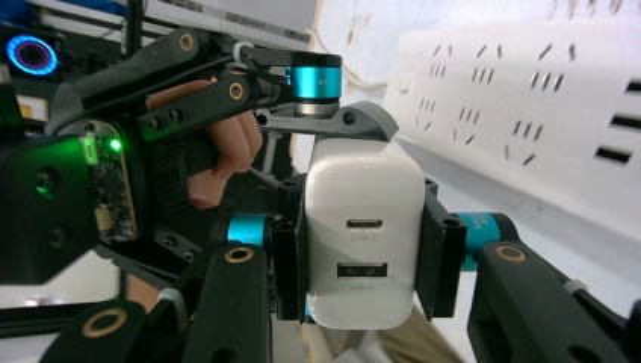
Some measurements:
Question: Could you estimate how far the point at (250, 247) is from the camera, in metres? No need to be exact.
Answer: ~0.07 metres

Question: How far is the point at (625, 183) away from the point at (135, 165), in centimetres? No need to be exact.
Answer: ~19 centimetres

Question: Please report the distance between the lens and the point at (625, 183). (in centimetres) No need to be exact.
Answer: ~13 centimetres

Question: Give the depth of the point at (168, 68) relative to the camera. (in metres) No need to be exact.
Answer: ~0.11 metres

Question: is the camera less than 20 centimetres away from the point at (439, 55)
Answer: no

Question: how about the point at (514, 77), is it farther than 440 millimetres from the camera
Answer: no

